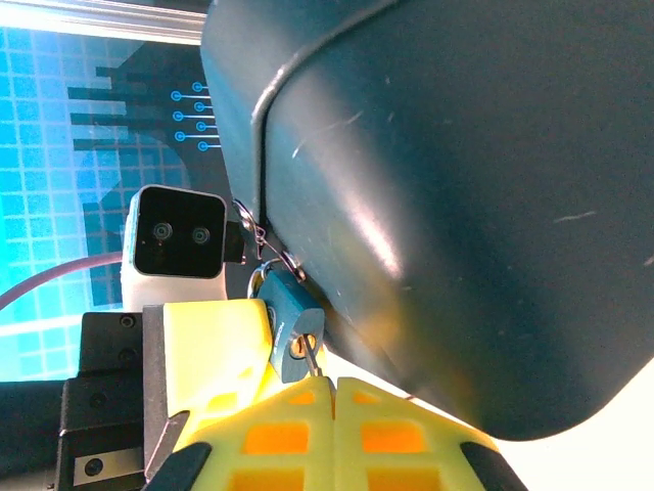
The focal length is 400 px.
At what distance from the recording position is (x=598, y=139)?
64 mm

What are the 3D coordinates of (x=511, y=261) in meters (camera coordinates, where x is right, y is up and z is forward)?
(0.030, -0.002, 0.065)

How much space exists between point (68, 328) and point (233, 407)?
673 mm

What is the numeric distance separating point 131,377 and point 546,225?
0.162m

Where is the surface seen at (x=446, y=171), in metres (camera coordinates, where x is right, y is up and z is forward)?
(0.019, 0.013, 0.065)

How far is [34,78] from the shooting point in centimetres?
63.9

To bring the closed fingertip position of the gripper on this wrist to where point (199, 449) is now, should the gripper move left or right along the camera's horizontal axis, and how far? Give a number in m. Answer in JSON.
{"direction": "left", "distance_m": 0.021}

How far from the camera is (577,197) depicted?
0.064 m

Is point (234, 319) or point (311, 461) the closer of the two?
point (311, 461)

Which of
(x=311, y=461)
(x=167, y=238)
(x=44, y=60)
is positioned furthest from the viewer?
(x=44, y=60)

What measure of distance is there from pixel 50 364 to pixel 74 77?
1.563ft

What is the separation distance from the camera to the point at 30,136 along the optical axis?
0.638 metres

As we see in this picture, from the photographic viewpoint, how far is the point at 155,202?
0.614 ft

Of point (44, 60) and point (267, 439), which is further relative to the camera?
point (44, 60)

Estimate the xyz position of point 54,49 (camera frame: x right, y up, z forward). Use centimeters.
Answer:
(-45.0, 32.8, 65.0)

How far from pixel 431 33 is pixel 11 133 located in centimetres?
77.9

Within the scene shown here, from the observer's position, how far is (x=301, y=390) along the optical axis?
0.083 metres

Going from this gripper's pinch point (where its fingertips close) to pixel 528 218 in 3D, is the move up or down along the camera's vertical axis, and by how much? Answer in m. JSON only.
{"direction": "up", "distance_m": 0.040}

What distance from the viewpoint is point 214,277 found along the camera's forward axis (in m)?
0.200

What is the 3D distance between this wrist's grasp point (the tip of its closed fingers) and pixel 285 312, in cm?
3.1

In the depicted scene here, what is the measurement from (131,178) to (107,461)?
638 millimetres

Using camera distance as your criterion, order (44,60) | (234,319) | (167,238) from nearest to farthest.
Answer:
(234,319) → (167,238) → (44,60)

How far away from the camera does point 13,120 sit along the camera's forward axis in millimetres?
629

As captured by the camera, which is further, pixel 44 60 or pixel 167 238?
pixel 44 60

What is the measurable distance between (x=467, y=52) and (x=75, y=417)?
17.4 centimetres

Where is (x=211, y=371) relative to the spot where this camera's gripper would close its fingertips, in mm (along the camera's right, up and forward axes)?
(-35, 0, 20)

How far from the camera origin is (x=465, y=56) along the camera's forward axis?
6.6 cm
